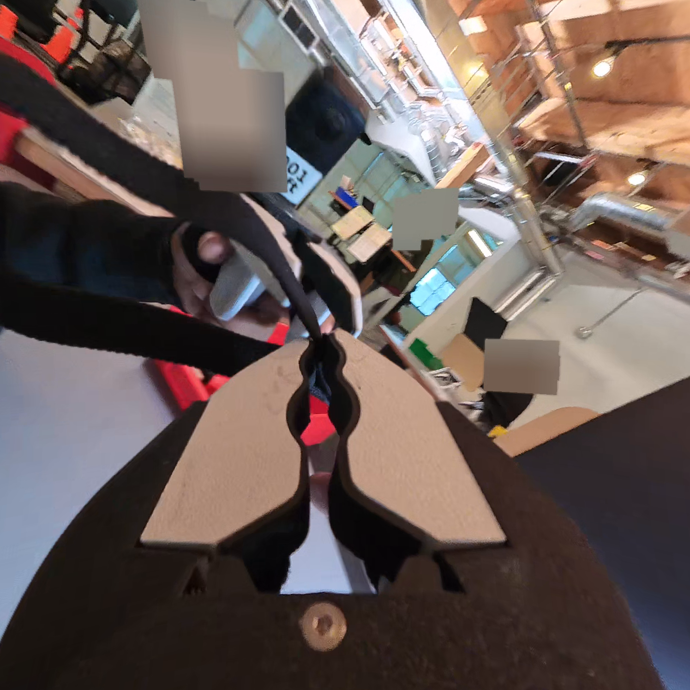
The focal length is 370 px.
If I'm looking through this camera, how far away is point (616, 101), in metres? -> About 3.701 m
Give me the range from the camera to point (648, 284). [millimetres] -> About 4551 mm
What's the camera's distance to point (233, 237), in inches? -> About 4.2 in
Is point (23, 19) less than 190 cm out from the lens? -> No
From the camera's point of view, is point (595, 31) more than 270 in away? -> No
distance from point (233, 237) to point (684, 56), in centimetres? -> About 425.7 cm
